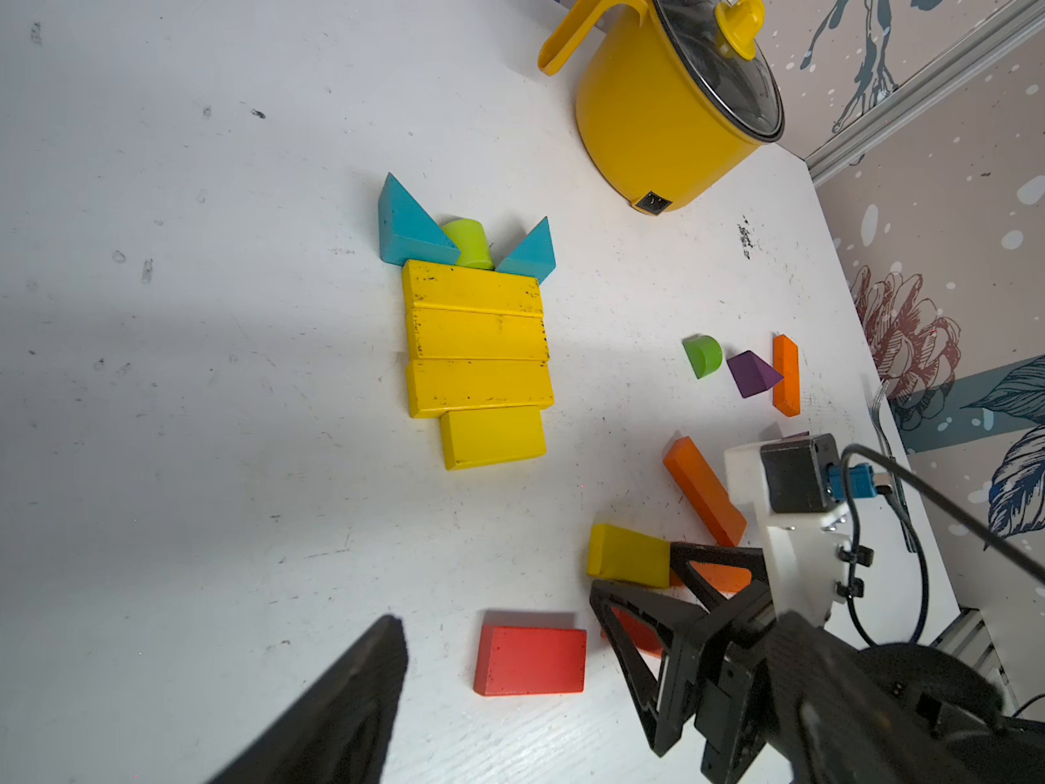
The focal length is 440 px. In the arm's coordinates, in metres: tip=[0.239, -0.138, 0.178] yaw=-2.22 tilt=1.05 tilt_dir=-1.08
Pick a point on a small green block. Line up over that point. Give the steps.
Small green block: at (705, 352)
Spot straight below the gripper: (390, 619)
Offset right in the picture ≈ 0.236 m
Offset up in the picture ≈ 0.205 m
Picture right, in the arm's axes = (cos(yaw), sin(yaw)) = (cos(-2.22), sin(-2.22)) = (-0.605, -0.797)
Picture up, in the arm's axes = (-sin(yaw), cos(yaw)) = (0.797, -0.605)
Move = offset right × picture right + offset up × picture up = 0.236 × (-0.605, -0.797) + 0.205 × (0.797, -0.605) = (0.021, -0.312) m
New position = tip + move = (0.239, -0.138) + (0.021, -0.312) = (0.260, -0.450) m
Length of the move = √(0.021² + (-0.312)²) = 0.313 m
Lined up before the move (within 0.02 m)? 0.313 ≥ 0.02, so no
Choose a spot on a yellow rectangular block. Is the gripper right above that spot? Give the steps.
Yellow rectangular block: at (443, 287)
Spot straight below the gripper: (390, 619)
Offset right in the picture ≈ -0.004 m
Offset up in the picture ≈ 0.171 m
Picture right, in the arm's axes = (cos(yaw), sin(yaw)) = (cos(-2.22), sin(-2.22)) = (-0.605, -0.797)
Picture up, in the arm's axes = (-sin(yaw), cos(yaw)) = (0.797, -0.605)
Move = offset right × picture right + offset up × picture up = -0.004 × (-0.605, -0.797) + 0.171 × (0.797, -0.605) = (0.139, -0.100) m
New position = tip + move = (0.239, -0.138) + (0.139, -0.100) = (0.378, -0.238) m
Length of the move = √(0.139² + (-0.100)²) = 0.171 m
Lined up (within 0.02 m)? 0.171 ≥ 0.02, so no
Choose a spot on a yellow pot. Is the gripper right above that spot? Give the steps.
Yellow pot: at (678, 102)
Spot straight below the gripper: (390, 619)
Offset right in the picture ≈ 0.128 m
Offset up in the picture ≈ 0.339 m
Picture right, in the arm's axes = (cos(yaw), sin(yaw)) = (cos(-2.22), sin(-2.22)) = (-0.605, -0.797)
Picture up, in the arm's axes = (-sin(yaw), cos(yaw)) = (0.797, -0.605)
Move = offset right × picture right + offset up × picture up = 0.128 × (-0.605, -0.797) + 0.339 × (0.797, -0.605) = (0.193, -0.307) m
New position = tip + move = (0.239, -0.138) + (0.193, -0.307) = (0.432, -0.445) m
Length of the move = √(0.193² + (-0.307)²) = 0.363 m
Lined up (within 0.02 m)? 0.363 ≥ 0.02, so no
